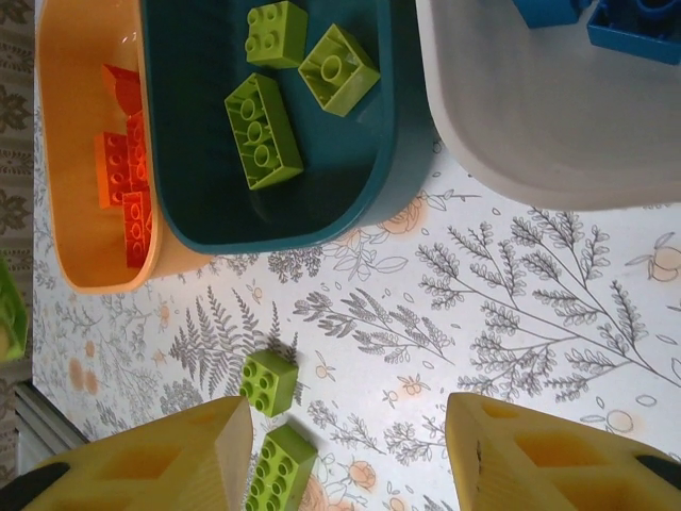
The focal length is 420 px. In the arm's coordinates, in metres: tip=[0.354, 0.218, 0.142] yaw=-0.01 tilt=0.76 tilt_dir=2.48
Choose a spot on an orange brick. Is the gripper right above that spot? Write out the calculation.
Orange brick: at (110, 144)
Going straight down, the gripper lands at: (507, 327)
Offset right in the picture ≈ -0.313 m
Offset up in the picture ≈ 0.131 m
Picture right, in the arm's axes = (cos(yaw), sin(yaw)) = (cos(-0.01), sin(-0.01)) = (1.000, -0.010)
Picture up, in the arm's axes = (-sin(yaw), cos(yaw)) = (0.010, 1.000)
Move = offset right × picture right + offset up × picture up = -0.313 × (1.000, -0.010) + 0.131 × (0.010, 1.000) = (-0.312, 0.134) m
Goal = tip + move = (0.354, 0.218) + (-0.312, 0.134) = (0.042, 0.352) m
Length of the move = √((-0.312)² + 0.134²) = 0.340 m
Lined up (within 0.02 m)? 0.340 ≥ 0.02, so no
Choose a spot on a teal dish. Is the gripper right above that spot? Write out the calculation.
Teal dish: at (365, 159)
Going straight down, the gripper lands at: (507, 327)
Offset right in the picture ≈ -0.074 m
Offset up in the picture ≈ 0.088 m
Picture right, in the arm's axes = (cos(yaw), sin(yaw)) = (cos(-0.01), sin(-0.01)) = (1.000, -0.010)
Picture up, in the arm's axes = (-sin(yaw), cos(yaw)) = (0.010, 1.000)
Move = offset right × picture right + offset up × picture up = -0.074 × (1.000, -0.010) + 0.088 × (0.010, 1.000) = (-0.073, 0.089) m
Goal = tip + move = (0.354, 0.218) + (-0.073, 0.089) = (0.281, 0.307) m
Length of the move = √((-0.073)² + 0.089²) = 0.115 m
Lined up (within 0.02 m)? 0.115 ≥ 0.02, so no
